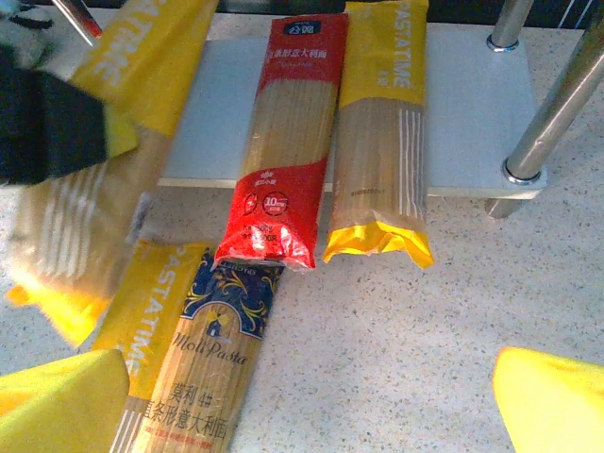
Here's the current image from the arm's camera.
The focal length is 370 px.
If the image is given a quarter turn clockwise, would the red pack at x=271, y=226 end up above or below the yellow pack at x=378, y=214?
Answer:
Above.
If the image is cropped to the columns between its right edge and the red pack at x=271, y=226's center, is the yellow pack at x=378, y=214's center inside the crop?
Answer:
Yes.
